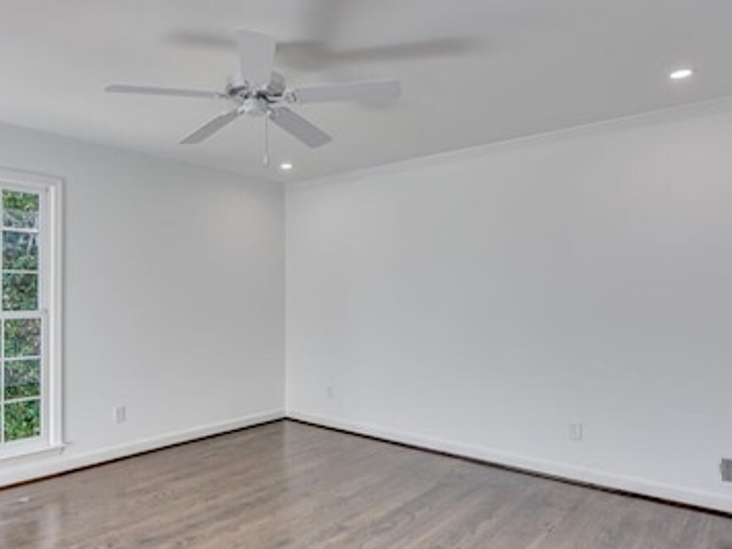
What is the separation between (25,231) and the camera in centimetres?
396

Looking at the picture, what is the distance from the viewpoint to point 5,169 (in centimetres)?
376

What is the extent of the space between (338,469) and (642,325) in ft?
7.77

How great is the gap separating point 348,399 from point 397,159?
7.62ft

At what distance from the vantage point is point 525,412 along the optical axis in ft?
14.8

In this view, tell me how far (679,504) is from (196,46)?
3.97 m

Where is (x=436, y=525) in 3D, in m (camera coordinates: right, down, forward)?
(0.40, 1.49, 3.35)

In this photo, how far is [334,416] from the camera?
561cm

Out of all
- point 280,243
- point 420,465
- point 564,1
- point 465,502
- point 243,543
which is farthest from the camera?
point 280,243

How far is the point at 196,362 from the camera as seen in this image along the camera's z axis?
5.07 m

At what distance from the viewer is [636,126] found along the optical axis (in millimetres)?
4119

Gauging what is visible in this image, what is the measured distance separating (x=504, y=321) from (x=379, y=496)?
5.62ft

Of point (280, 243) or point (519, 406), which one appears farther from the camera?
point (280, 243)

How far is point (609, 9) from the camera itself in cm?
259

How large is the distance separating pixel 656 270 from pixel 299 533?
286cm

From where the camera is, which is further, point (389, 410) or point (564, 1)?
point (389, 410)

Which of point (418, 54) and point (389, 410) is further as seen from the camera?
point (389, 410)

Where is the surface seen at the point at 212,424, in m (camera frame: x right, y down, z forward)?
(-1.49, 1.44, 5.20)

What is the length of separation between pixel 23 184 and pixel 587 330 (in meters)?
4.23

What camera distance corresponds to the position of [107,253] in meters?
4.39

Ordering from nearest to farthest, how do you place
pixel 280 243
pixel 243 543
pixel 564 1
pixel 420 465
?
pixel 564 1 < pixel 243 543 < pixel 420 465 < pixel 280 243

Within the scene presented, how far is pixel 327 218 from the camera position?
5748 mm

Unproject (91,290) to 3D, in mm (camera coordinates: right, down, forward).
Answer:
(-2207, 132, 4257)
